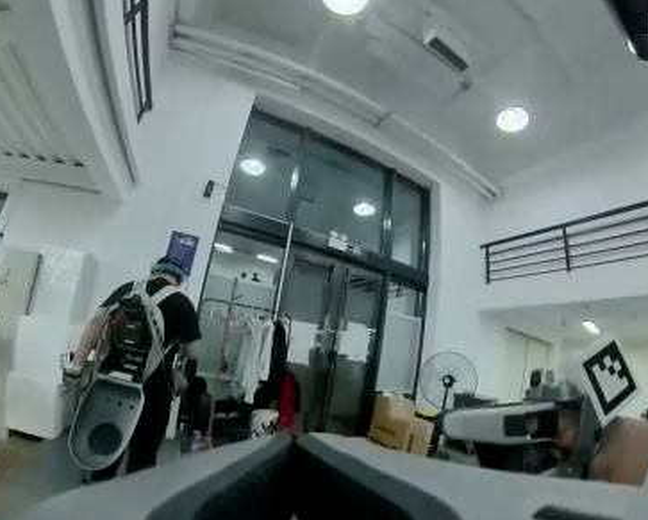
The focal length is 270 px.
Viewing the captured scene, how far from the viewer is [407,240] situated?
4.975m

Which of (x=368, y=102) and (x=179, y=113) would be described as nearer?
(x=179, y=113)

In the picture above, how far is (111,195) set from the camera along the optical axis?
236.1cm

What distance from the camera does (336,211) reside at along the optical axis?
14.060 feet

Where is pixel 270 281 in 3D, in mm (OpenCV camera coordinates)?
(-682, 266, 3391)

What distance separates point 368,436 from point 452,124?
5284 mm

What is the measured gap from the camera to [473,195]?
572.4 cm

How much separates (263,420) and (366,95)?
4.876 metres

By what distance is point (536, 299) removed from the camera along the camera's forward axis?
159.49 inches

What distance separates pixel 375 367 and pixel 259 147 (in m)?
3.708

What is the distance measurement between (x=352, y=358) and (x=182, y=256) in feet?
8.728

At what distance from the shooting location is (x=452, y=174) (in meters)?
5.309

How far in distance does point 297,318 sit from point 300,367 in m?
0.647

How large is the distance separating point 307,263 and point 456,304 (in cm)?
282.3

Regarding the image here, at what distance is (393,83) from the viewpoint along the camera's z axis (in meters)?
3.958

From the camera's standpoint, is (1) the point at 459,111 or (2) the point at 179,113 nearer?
(2) the point at 179,113

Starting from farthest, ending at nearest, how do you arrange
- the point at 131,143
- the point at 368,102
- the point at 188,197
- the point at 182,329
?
the point at 368,102 > the point at 188,197 > the point at 131,143 > the point at 182,329

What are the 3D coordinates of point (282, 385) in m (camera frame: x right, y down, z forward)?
(-0.431, 1.348, 2.679)

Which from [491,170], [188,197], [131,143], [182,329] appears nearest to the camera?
[182,329]

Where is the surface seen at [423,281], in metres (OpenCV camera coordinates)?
(1.780, 0.349, 4.718)

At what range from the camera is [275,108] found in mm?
3968

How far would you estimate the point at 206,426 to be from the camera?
2.066 metres
